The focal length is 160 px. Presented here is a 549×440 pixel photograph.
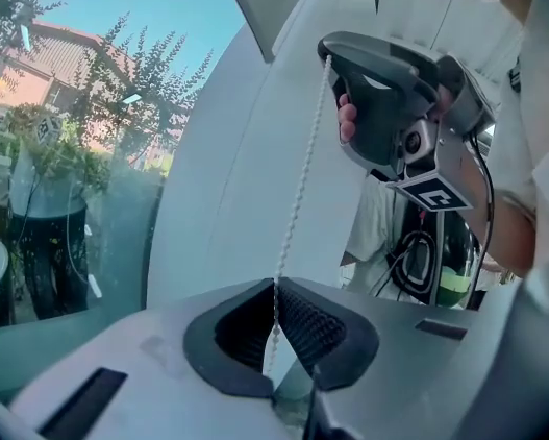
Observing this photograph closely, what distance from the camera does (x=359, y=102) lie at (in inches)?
3.87

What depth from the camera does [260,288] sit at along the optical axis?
9.2 cm

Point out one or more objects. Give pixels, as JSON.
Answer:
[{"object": "chain", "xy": [300, 187]}, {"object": "glass", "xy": [45, 218]}]

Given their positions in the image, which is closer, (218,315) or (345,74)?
(218,315)

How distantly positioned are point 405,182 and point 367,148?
1.80 inches

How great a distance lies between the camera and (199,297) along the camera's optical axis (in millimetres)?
77

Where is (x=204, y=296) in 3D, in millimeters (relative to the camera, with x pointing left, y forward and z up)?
(38, 79, -43)

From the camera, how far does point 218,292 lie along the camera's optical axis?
8.5cm

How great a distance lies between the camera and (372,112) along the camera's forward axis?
0.325 feet

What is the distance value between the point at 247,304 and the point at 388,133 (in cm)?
16.0

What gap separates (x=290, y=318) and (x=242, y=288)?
0.119 feet

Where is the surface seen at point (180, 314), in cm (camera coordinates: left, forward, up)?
(4.3, 6.2, -4.5)

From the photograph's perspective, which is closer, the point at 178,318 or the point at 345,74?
the point at 178,318

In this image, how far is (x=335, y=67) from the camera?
0.305 ft

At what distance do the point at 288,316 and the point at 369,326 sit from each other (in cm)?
5.5

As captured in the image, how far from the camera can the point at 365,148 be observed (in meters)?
0.113

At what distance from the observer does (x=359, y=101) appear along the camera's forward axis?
9.8 cm
